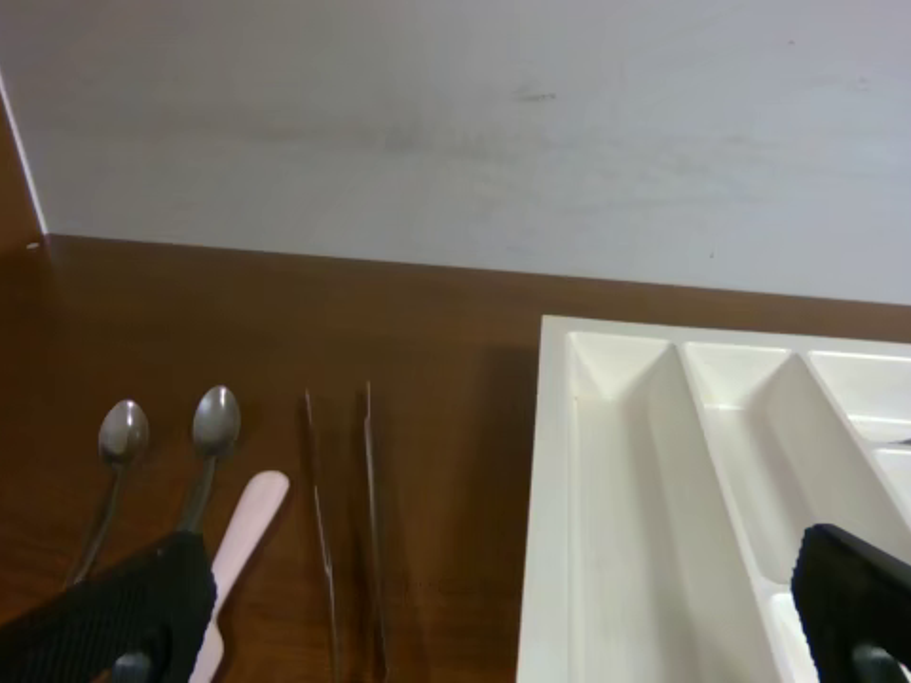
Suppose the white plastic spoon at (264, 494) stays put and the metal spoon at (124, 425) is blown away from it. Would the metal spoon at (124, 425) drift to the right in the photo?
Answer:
no
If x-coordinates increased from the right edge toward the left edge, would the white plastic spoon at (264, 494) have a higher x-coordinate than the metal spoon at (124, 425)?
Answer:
no
